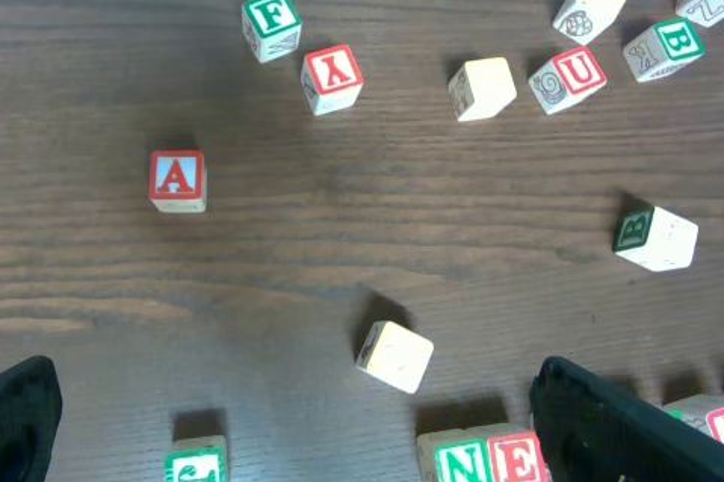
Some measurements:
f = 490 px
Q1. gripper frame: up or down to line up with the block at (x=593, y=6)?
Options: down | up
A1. up

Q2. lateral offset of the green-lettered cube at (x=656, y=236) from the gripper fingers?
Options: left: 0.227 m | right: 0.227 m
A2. right: 0.227 m

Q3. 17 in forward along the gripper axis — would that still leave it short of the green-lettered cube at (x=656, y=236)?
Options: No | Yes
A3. No

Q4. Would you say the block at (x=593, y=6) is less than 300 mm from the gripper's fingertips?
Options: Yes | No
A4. No

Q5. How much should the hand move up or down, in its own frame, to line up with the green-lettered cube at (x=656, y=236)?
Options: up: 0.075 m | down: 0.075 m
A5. down: 0.075 m

